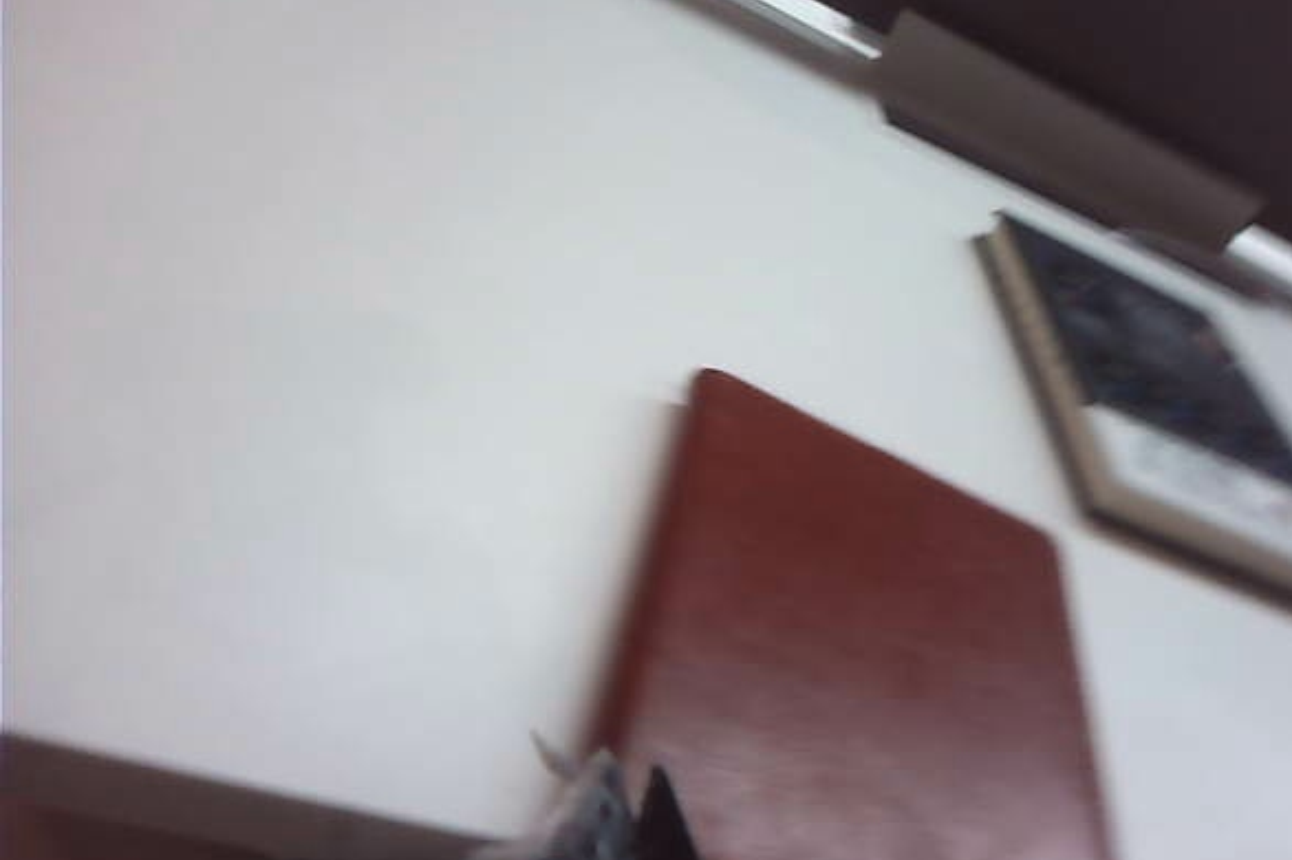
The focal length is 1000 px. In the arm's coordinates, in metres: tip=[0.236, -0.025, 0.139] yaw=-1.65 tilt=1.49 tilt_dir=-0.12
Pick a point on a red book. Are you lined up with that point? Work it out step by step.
Red book: at (871, 689)
Where the gripper would land if lowered vertically: below the picture
Offset right in the picture ≈ 0.099 m
Offset up in the picture ≈ 0.122 m
Picture right, in the arm's axes = (cos(yaw), sin(yaw)) = (cos(-1.65), sin(-1.65)) = (-0.079, -0.997)
Picture up, in the arm's axes = (-sin(yaw), cos(yaw)) = (0.997, -0.079)
Move = offset right * picture right + offset up * picture up = 0.099 * (-0.079, -0.997) + 0.122 * (0.997, -0.079) = (0.114, -0.108) m
Target = tip + move = (0.236, -0.025) + (0.114, -0.108) = (0.350, -0.133) m
Length of the move = sqrt(0.114^2 + (-0.108)^2) = 0.157 m
Lined up (within 0.02 m)? 0.157 >= 0.02, so no
